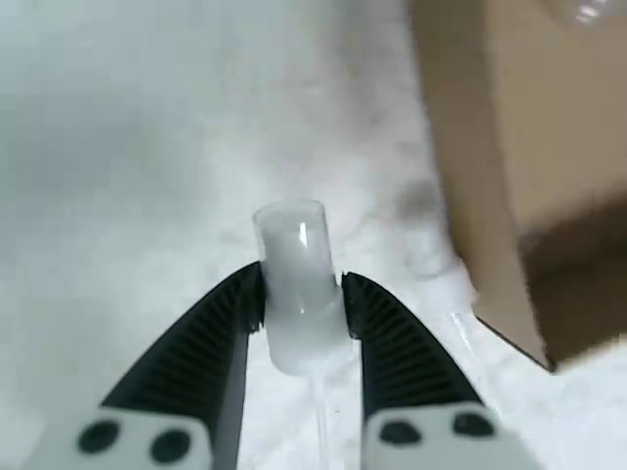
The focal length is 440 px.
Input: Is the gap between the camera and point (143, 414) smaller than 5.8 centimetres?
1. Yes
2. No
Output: 2
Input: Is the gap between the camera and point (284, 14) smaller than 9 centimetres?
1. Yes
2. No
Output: 2
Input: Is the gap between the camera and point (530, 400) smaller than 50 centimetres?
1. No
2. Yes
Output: 2
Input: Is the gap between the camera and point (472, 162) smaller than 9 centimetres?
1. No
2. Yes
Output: 1
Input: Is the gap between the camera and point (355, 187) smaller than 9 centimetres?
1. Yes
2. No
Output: 2
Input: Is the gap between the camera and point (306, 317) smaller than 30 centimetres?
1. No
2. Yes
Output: 2
